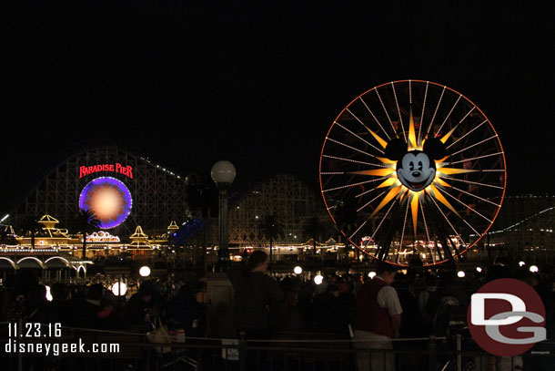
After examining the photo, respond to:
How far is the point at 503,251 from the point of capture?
50.0 meters

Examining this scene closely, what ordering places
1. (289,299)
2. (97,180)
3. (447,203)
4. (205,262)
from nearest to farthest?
(289,299) < (205,262) < (447,203) < (97,180)

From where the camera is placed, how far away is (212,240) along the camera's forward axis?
55.2m

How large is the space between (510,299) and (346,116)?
20921 mm

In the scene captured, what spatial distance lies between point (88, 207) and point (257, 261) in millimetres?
62889

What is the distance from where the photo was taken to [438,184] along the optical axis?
23.1 meters

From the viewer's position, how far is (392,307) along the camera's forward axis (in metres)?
7.36

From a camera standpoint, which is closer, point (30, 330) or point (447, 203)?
point (30, 330)

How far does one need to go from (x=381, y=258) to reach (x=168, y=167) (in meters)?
41.7

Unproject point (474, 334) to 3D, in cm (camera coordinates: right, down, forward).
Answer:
(175, 133, 611)

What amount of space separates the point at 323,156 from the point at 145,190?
136 feet

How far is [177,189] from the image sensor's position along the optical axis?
65062 mm

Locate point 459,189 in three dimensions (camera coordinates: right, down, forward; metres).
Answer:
(6.88, 0.14, 25.91)

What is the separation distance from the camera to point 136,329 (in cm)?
994

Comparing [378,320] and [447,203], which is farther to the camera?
[447,203]

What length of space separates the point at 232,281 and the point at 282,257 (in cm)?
5961

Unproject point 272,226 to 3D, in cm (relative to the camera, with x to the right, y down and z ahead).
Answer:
(-46, 373, 6259)

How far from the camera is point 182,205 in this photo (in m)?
65.9

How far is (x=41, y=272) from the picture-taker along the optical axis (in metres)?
33.4

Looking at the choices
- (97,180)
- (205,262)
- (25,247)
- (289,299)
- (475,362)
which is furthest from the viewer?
(97,180)

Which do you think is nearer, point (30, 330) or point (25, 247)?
point (30, 330)

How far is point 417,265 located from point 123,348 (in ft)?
59.8

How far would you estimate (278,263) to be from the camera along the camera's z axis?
48312 mm
